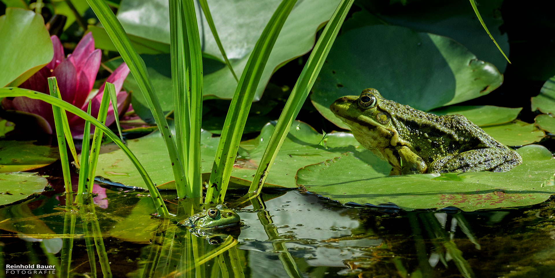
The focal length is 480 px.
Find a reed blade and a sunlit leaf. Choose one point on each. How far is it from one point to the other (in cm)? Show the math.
Reed blade: at (60, 135), depth ≈ 18.2 cm
Sunlit leaf: at (405, 78), depth ≈ 29.0 cm
Gap in the image plane ≈ 16.5 cm
Depth gap = 29.0 − 18.2 = 10.8 cm
Straight-line distance = √(gap in the image plane² + depth gap²) = √(16.5² + 10.8²) = 19.7 cm
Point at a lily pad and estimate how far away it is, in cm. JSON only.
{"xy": [246, 161], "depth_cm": 22.1}
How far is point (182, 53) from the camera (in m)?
0.170
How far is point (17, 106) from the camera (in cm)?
24.8
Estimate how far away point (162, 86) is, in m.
0.295
